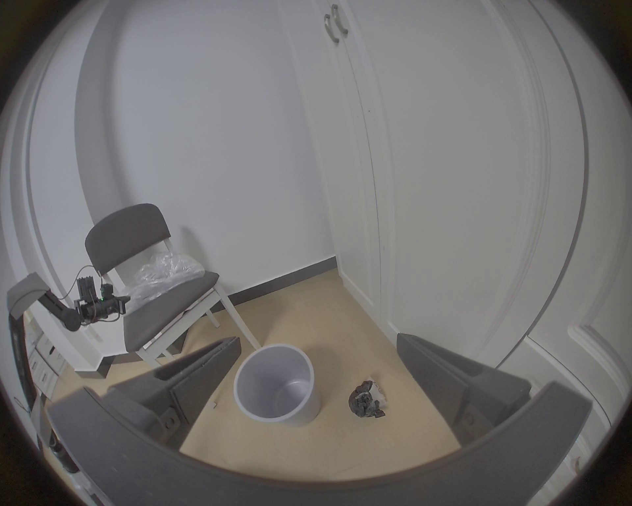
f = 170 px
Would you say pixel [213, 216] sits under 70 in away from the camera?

yes

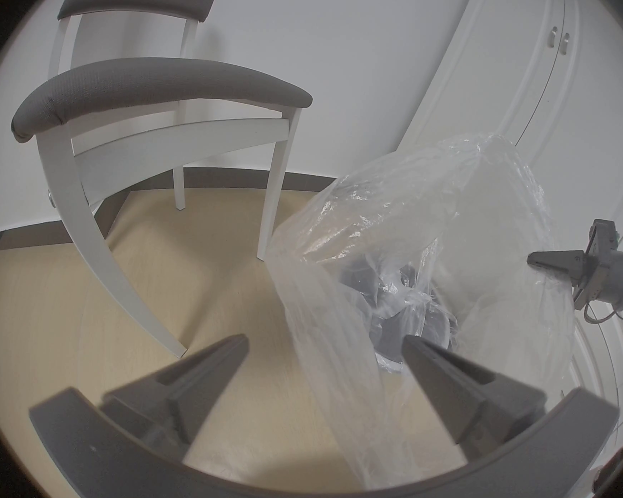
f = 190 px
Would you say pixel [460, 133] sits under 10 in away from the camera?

no

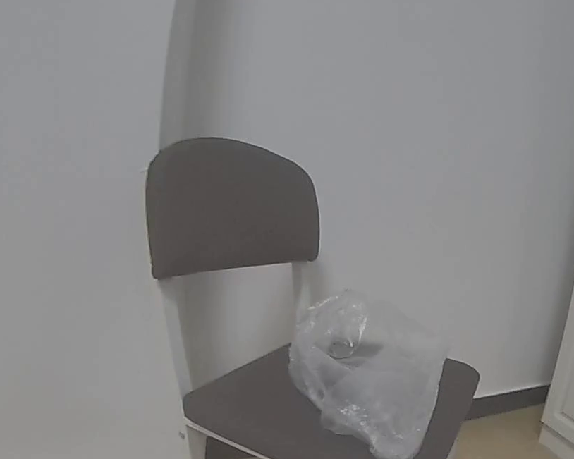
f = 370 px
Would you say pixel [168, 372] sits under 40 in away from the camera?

yes

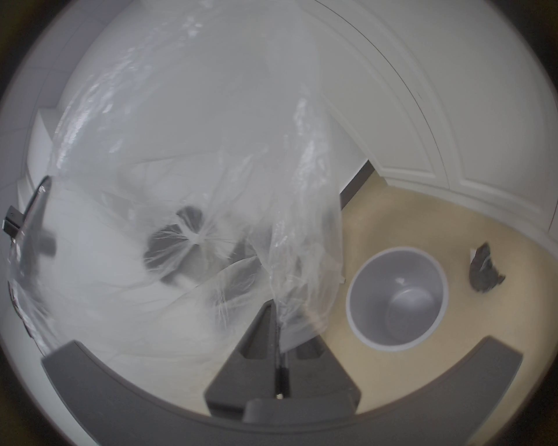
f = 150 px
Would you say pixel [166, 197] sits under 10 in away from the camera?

no

